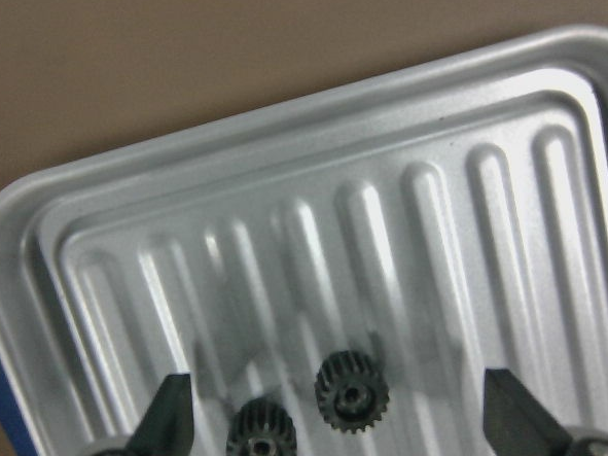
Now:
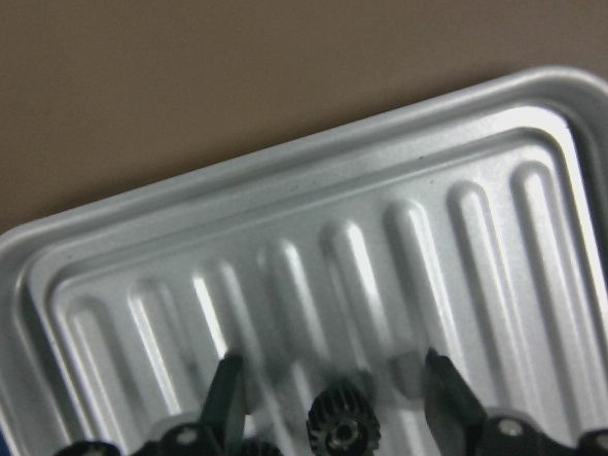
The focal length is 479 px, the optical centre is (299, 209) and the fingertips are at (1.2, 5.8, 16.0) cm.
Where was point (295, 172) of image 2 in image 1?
[312, 129]
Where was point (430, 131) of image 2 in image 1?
[451, 90]
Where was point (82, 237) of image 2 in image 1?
[93, 189]
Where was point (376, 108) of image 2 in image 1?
[393, 65]
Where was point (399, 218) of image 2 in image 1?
[416, 181]
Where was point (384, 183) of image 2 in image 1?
[402, 144]
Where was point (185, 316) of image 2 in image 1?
[196, 274]
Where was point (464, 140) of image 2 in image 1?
[486, 101]
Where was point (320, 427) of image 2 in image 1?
[328, 388]
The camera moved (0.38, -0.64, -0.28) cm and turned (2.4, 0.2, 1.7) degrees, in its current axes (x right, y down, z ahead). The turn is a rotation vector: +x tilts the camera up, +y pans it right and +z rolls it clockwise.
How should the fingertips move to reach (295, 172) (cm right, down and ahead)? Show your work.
Match in image 1: (312, 129)
Lens distortion: small
With the camera's turn undone = (312, 129) rotated by (-2.4, -0.2, -1.7) degrees = (308, 149)
Disparity in y = 149 - 172 = -23 px
Pixels from centre = 149 - 209 = -60 px
Depth = (focal length * move down - pixels from centre * move ahead) / disparity = (479 * (-0.64) - (-60) * (-0.28)) / (-23) = (-306.56 - 16.8) / (-23) = -323.36 / (-23) = 14.1 cm
Right of the camera = (x - centre x) * depth / focal length = (295 - 299) * 14.1 / 479 = -0.1 cm
Down from the camera = (y - centre y) * depth / focal length = (172 - 209) * 14.1 / 479 = -1.1 cm
Offset = (right, down, depth) - fingertips = (-0.1, -1.1, 14.1) - (1.2, 5.8, 16.0) = (-1.3, -6.9, -1.9) cm
Would closing now pinch that exact spot? no
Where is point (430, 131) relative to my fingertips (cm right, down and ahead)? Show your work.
Match in image 1: (451, 90)
Lens distortion: small
With the camera's turn undone = (451, 90) rotated by (-2.4, -0.2, -1.7) degrees = (444, 107)
Disparity in y = 107 - 131 = -24 px
Pixels from centre = 107 - 209 = -102 px
Depth = (focal length * move down - pixels from centre * move ahead) / disparity = (479 * (-0.64) - (-102) * (-0.28)) / (-24) = (-306.56 - 28.56) / (-24) = -335.12 / (-24) = 14.0 cm
Right of the camera = (x - centre x) * depth / focal length = (430 - 299) * 14.0 / 479 = 3.8 cm
Down from the camera = (y - centre y) * depth / focal length = (131 - 209) * 14.0 / 479 = -2.3 cm
Offset = (right, down, depth) - fingertips = (3.8, -2.3, 14.0) - (1.2, 5.8, 16.0) = (2.6, -8.1, -2.0) cm
Would closing now pinch that exact spot? no
